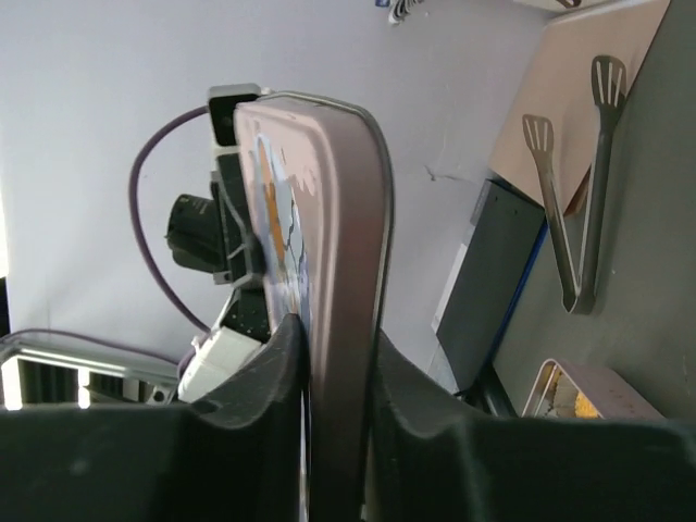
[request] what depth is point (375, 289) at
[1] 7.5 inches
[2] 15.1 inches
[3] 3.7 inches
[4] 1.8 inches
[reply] 3
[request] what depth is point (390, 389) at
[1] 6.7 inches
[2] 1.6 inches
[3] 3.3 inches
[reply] 3
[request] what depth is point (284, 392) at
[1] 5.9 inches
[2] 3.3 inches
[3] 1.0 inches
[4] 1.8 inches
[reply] 2
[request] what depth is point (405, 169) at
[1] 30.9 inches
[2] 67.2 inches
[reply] 1
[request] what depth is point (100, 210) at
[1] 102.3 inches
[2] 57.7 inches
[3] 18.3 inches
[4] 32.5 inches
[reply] 4
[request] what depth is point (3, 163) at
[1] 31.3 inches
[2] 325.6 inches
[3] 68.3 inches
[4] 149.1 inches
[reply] 1
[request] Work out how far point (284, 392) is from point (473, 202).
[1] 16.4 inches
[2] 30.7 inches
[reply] 2
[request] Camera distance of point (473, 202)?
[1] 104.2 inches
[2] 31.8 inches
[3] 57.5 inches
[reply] 2
